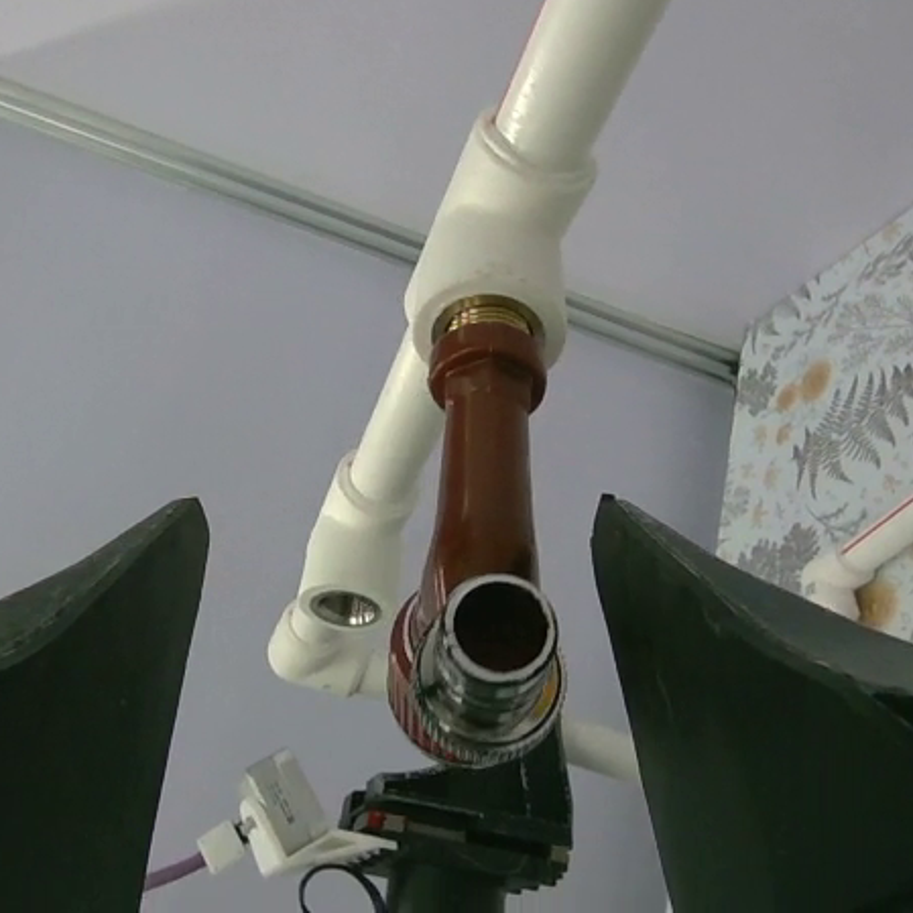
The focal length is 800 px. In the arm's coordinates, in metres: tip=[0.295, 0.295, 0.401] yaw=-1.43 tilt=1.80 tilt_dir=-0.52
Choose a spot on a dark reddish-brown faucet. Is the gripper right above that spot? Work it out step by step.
Dark reddish-brown faucet: pixel (484, 489)
Spot straight below the gripper: (443, 537)
Gap right in the picture ≈ 0.011 m
Gap up in the picture ≈ 0.002 m
Picture right, in the arm's axes = (cos(yaw), sin(yaw)) = (cos(-1.43), sin(-1.43)) = (0.140, -0.990)
Picture up, in the arm's axes = (-sin(yaw), cos(yaw)) = (0.990, 0.140)
Move = gap right · picture right + gap up · picture up = 0.011 · (0.140, -0.990) + 0.002 · (0.990, 0.140) = (0.004, -0.011) m
New position = tip + move = (0.295, 0.295) + (0.004, -0.011) = (0.299, 0.284) m
Length of the move = √(0.004² + (-0.011)²) = 0.012 m
Lined up (within 0.02 m)? 0.012 < 0.02, so yes
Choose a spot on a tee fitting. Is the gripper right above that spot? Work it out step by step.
Tee fitting: pixel (505, 222)
Spot straight below the gripper: (443, 537)
Gap right in the picture ≈ 0.063 m
Gap up in the picture ≈ 0.051 m
Picture right, in the arm's axes = (cos(yaw), sin(yaw)) = (cos(-1.43), sin(-1.43)) = (0.140, -0.990)
Picture up, in the arm's axes = (-sin(yaw), cos(yaw)) = (0.990, 0.140)
Move = gap right · picture right + gap up · picture up = 0.063 · (0.140, -0.990) + 0.051 · (0.990, 0.140) = (0.059, -0.055) m
New position = tip + move = (0.295, 0.295) + (0.059, -0.055) = (0.354, 0.240) m
Length of the move = √(0.059² + (-0.055)²) = 0.081 m
Lined up (within 0.02 m)? 0.081 ≥ 0.02, so no
